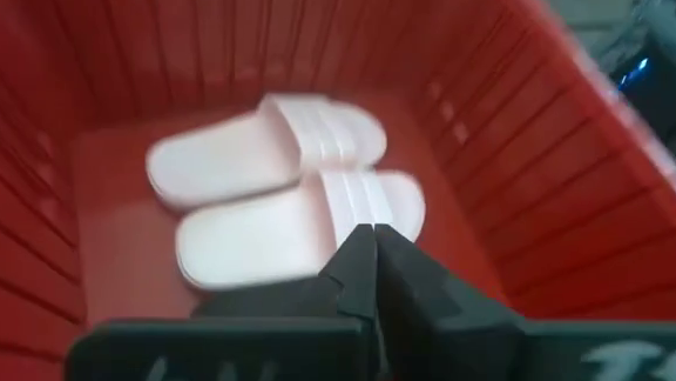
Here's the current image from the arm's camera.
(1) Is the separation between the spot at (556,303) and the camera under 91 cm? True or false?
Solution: True
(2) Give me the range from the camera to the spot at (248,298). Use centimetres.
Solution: Its depth is about 31.4 cm.
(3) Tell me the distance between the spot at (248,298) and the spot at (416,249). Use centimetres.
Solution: ~25.6 cm
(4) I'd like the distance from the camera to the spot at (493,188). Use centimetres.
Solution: Close to 40.8 cm.
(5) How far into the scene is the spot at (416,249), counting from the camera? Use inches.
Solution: About 3.4 in from the camera.
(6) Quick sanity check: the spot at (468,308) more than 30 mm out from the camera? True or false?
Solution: True
